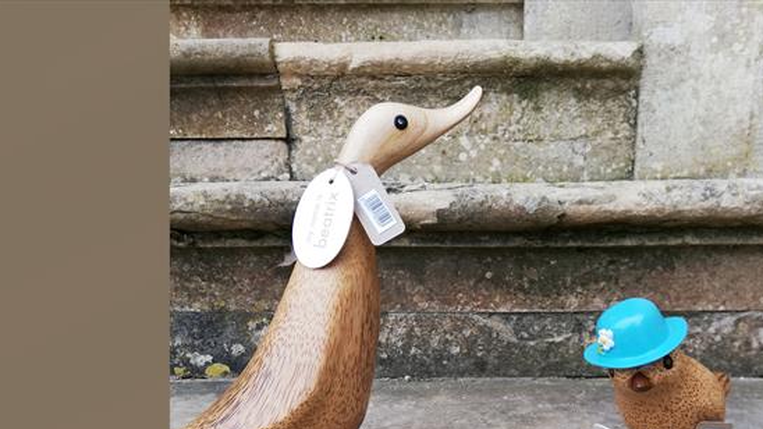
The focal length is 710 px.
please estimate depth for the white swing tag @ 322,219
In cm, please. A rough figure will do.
49
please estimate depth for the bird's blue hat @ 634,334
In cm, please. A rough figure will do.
48
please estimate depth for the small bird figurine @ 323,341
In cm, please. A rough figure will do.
47
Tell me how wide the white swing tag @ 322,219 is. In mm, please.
40
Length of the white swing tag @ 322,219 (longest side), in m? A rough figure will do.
0.07
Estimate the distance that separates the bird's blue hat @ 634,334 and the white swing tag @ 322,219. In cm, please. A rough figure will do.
23
